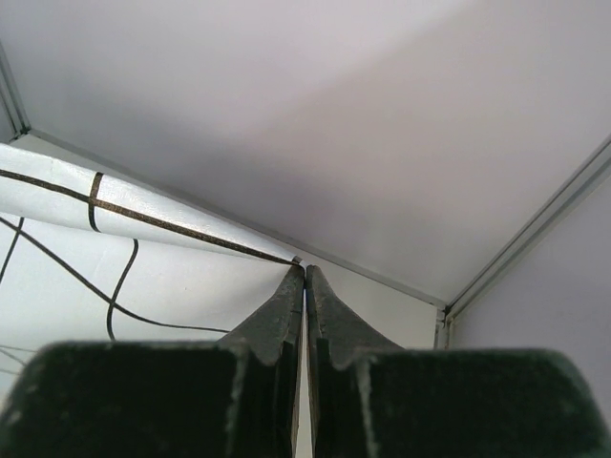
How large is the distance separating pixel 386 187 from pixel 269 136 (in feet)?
0.84

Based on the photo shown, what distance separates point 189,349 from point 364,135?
0.69m

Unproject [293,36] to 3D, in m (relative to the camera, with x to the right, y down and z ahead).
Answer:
(-0.025, -0.318, 0.613)

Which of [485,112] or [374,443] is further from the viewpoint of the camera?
[485,112]

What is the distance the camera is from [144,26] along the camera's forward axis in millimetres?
682

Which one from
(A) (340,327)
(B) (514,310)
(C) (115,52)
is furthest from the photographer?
(C) (115,52)

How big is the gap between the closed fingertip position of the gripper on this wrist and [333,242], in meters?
0.74

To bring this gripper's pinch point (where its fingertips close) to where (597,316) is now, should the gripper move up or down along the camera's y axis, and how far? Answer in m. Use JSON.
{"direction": "down", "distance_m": 0.097}

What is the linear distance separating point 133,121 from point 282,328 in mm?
892

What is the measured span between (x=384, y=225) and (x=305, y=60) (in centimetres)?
37.3

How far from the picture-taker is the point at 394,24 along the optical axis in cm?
55.5

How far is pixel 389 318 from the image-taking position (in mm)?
822

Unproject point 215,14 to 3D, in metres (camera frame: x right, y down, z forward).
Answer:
(-0.159, -0.364, 0.628)

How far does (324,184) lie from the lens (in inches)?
31.08

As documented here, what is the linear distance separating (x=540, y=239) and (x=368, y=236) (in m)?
0.33

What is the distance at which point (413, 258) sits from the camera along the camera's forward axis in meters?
0.84

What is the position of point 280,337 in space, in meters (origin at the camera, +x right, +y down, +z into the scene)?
(-0.006, 0.023, 0.079)

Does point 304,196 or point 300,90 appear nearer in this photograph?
point 300,90

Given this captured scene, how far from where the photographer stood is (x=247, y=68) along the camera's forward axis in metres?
0.67

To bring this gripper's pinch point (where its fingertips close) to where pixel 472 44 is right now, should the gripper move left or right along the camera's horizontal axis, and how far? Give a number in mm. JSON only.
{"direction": "right", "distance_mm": 241}

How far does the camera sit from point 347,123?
68.3 centimetres

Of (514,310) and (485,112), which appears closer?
(485,112)

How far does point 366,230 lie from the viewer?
0.83m

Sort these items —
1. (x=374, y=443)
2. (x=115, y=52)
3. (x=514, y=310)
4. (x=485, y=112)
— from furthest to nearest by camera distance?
(x=115, y=52)
(x=514, y=310)
(x=485, y=112)
(x=374, y=443)

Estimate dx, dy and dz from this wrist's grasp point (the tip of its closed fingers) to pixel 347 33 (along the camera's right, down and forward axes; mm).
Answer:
(64, -324, 434)

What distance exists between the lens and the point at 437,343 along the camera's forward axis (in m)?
0.82

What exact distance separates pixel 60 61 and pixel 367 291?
841 mm
